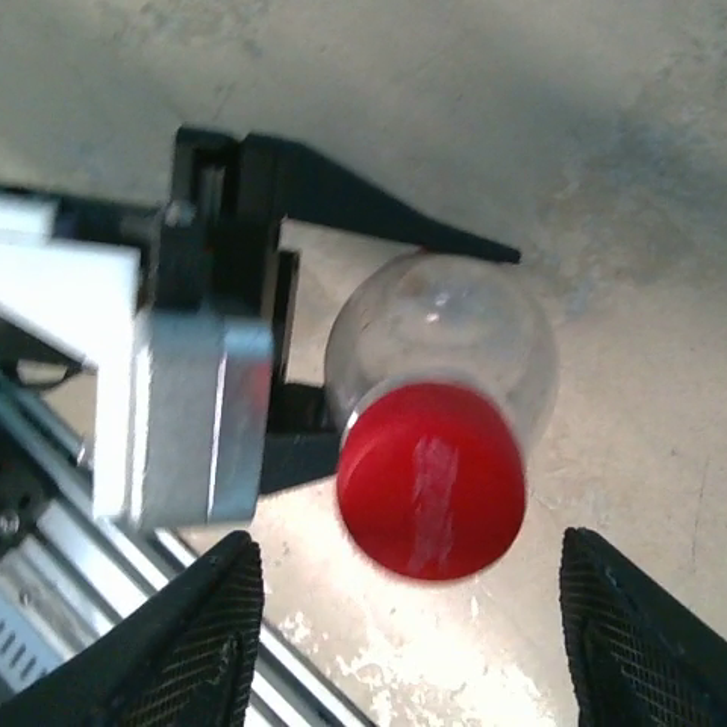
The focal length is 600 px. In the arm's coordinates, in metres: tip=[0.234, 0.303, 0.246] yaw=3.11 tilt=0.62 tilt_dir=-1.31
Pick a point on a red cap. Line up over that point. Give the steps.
Red cap: at (430, 480)
Spot straight below the gripper: (412, 562)
Gap right in the picture ≈ 0.006 m
Gap up in the picture ≈ 0.014 m
Picture right, in the arm's axes = (cos(yaw), sin(yaw)) = (cos(3.11), sin(3.11)) = (-1.000, 0.032)
Picture up, in the arm's axes = (-sin(yaw), cos(yaw)) = (-0.032, -1.000)
Move = gap right × picture right + gap up × picture up = 0.006 × (-1.000, 0.032) + 0.014 × (-0.032, -1.000) = (-0.006, -0.014) m
New position = tip + move = (0.234, 0.303) + (-0.006, -0.014) = (0.228, 0.289) m
Length of the move = √((-0.006)² + (-0.014)²) = 0.015 m
Lined up before moving (within 0.02 m)? 0.015 < 0.02, so yes
